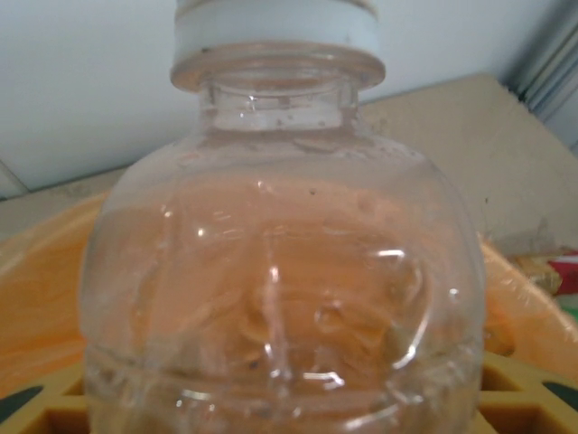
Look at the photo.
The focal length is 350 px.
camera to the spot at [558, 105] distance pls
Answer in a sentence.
The camera is 67.1 centimetres from the spot at [558, 105].
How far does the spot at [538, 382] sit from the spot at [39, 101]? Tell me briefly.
approx 51.4 centimetres
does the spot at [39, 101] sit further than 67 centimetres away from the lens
No
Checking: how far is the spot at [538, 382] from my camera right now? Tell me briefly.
6.2 centimetres from the camera.
